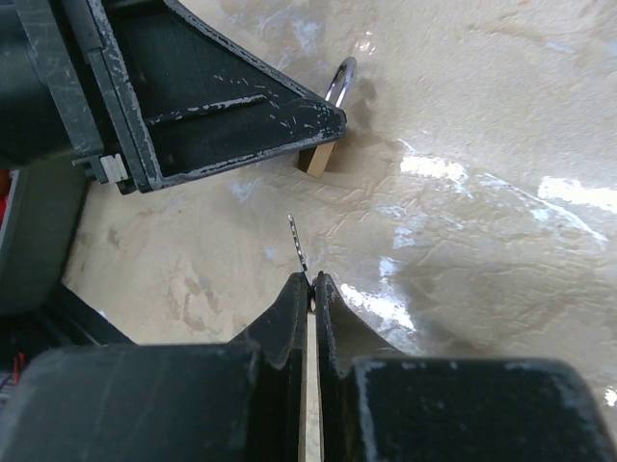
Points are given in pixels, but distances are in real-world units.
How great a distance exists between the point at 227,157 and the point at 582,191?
5.30 inches

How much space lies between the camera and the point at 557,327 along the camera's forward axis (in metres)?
0.139

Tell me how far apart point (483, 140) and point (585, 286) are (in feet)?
0.226

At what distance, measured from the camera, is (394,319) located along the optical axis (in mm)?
177

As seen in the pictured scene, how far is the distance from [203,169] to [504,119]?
0.401ft

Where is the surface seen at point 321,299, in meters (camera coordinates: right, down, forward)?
(0.002, 0.019, 0.112)

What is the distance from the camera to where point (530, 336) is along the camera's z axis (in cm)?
14.4

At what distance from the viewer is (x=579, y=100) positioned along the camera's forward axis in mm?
140

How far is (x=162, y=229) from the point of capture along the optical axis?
28.8 centimetres

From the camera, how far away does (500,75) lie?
0.513 ft

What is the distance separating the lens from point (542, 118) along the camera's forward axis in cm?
14.7

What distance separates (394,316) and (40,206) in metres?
0.322

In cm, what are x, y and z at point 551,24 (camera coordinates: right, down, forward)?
(9.2, -8.3, 14.7)

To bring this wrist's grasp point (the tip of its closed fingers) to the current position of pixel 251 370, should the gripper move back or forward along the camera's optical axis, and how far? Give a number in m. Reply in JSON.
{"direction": "back", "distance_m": 0.112}

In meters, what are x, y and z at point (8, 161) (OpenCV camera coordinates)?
(-0.123, -0.030, 0.150)

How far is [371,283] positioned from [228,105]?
0.103m

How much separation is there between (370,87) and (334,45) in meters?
0.037

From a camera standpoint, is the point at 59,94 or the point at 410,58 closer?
the point at 59,94

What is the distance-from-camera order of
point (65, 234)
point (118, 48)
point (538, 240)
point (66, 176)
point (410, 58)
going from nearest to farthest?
point (118, 48), point (538, 240), point (410, 58), point (66, 176), point (65, 234)

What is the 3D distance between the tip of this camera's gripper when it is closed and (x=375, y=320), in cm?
5.0

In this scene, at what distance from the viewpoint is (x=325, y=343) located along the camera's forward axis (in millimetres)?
82

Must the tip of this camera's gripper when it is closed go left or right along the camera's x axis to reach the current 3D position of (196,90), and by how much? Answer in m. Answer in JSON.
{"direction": "left", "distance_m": 0.044}

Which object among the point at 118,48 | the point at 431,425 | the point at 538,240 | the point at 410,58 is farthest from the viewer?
the point at 410,58

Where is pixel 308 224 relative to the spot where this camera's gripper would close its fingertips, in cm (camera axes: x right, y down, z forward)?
(-0.3, -2.5, 5.9)

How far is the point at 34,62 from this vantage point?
0.130 metres

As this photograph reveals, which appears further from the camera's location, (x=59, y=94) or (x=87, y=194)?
(x=87, y=194)

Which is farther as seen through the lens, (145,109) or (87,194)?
(87,194)
